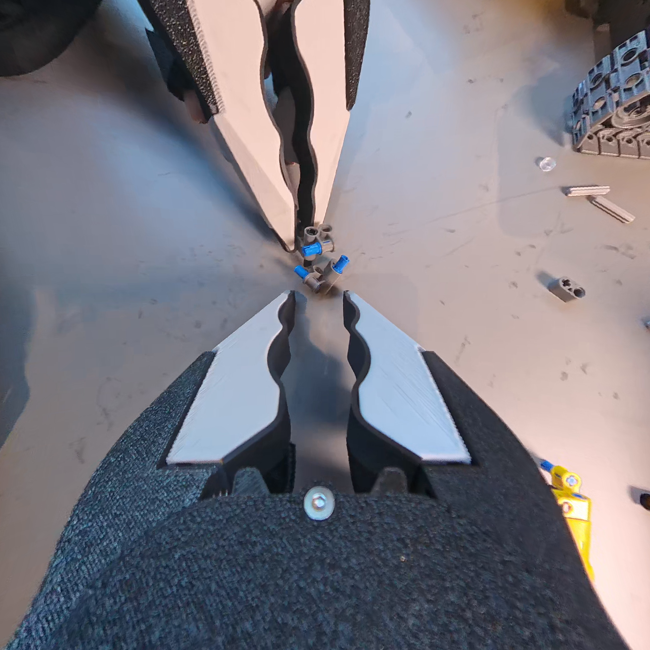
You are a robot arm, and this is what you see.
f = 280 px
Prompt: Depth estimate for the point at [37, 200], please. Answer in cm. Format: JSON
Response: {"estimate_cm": 17.0}

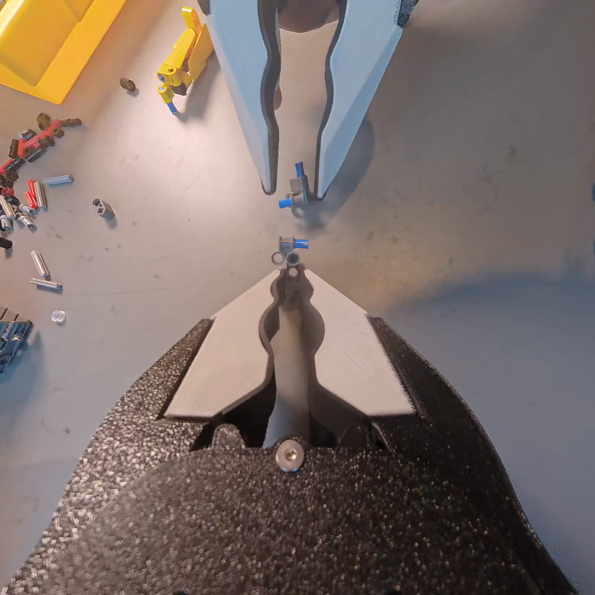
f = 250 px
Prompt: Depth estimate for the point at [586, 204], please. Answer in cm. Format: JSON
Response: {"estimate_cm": 13.6}

